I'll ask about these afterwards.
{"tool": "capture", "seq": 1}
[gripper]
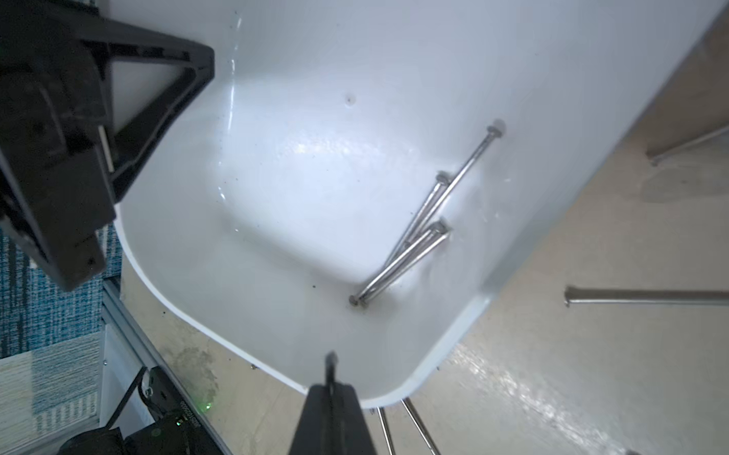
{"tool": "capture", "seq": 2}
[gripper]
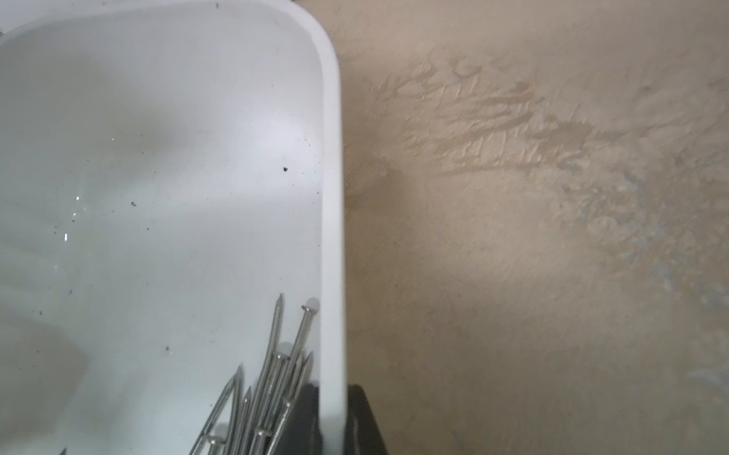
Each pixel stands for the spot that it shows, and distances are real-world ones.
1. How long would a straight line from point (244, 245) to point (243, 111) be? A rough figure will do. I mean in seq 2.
0.07 metres
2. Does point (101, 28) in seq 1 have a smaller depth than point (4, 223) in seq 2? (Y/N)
Y
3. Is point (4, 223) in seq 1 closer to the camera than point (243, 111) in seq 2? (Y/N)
Y
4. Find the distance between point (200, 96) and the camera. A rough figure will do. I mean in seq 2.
0.17 metres
